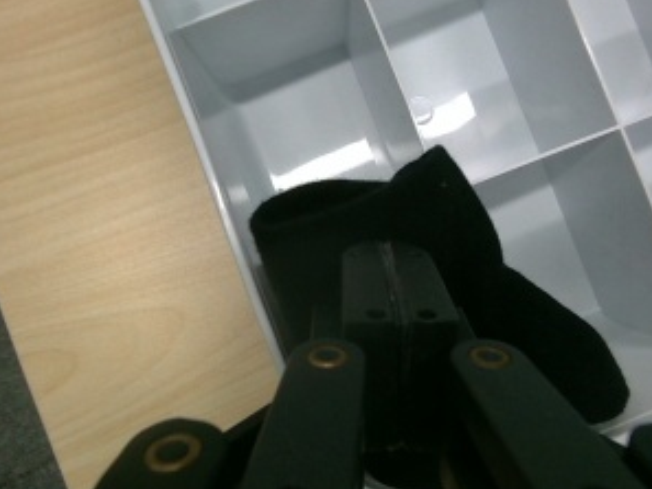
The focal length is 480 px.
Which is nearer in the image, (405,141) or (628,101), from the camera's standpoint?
(405,141)

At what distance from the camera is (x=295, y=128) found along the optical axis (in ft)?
0.67

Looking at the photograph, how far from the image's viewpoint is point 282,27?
0.569ft

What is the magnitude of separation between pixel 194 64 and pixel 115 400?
14.1 centimetres

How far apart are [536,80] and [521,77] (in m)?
0.01

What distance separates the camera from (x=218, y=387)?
0.20 meters

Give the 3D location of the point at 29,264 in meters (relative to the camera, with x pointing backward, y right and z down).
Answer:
(-0.204, -0.126, 0.008)

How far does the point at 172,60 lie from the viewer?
0.13 m

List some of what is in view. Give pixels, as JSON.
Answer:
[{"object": "cloth", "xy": [532, 316]}]

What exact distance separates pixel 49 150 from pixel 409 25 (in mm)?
163

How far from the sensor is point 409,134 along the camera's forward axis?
0.521 ft

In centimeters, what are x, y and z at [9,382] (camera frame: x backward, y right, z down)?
(-89.7, -59.3, 26.0)

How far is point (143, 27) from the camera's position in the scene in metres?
0.21

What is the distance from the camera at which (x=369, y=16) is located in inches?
5.99

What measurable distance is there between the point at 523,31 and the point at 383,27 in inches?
2.24

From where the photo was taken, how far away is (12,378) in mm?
897

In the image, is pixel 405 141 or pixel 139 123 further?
pixel 139 123
